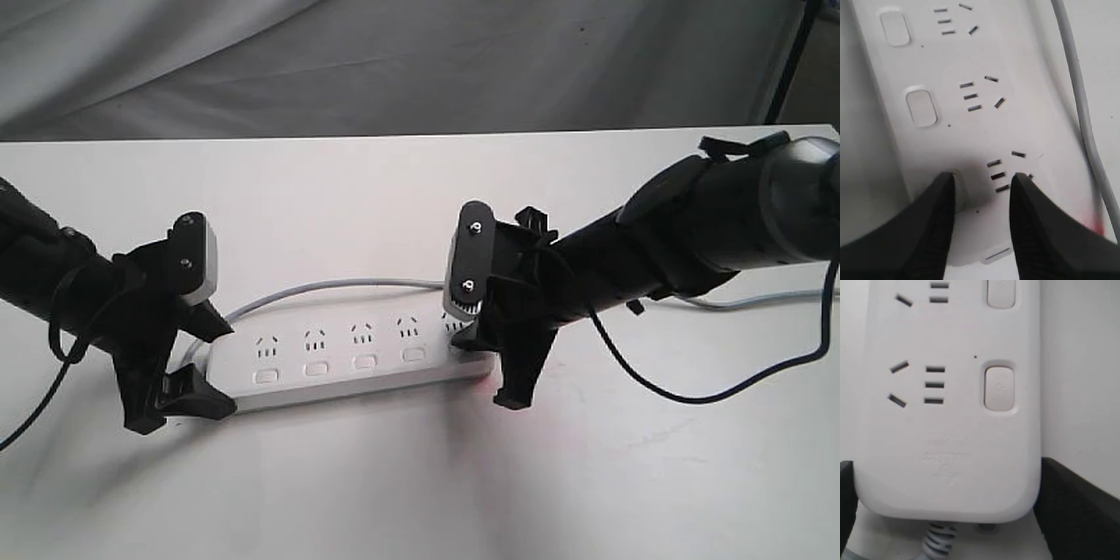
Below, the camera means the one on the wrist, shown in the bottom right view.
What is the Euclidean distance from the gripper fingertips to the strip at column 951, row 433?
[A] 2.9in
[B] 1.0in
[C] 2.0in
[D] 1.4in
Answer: B
